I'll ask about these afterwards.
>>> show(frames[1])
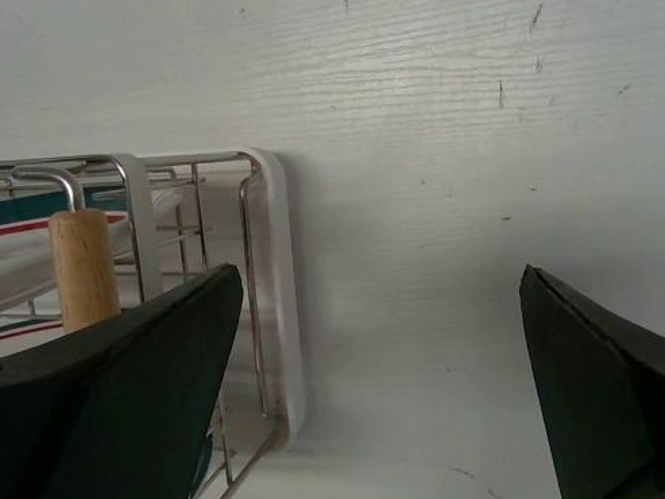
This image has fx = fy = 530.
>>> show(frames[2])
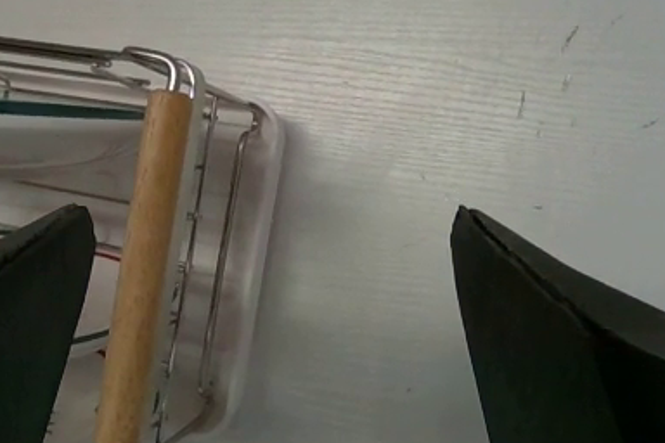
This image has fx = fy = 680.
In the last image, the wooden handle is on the left.
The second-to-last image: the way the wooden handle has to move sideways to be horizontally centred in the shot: right.
